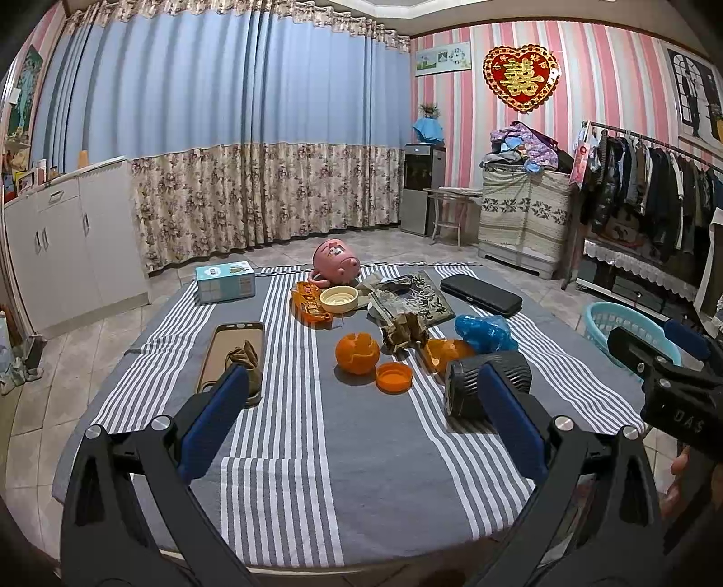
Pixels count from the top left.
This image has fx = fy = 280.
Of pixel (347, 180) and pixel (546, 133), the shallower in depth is pixel (546, 133).
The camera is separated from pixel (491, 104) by 2.18 m.
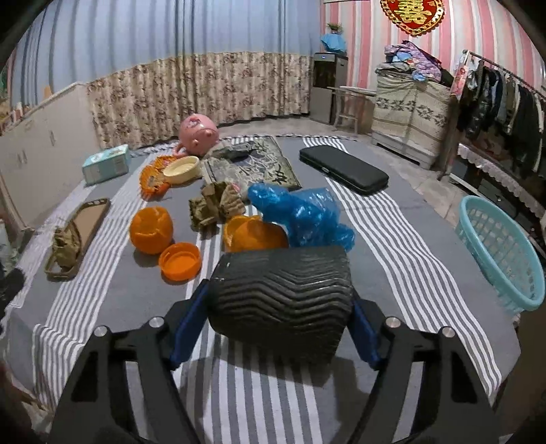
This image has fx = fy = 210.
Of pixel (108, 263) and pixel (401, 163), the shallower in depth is pixel (108, 263).
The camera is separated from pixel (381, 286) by 0.17 m.
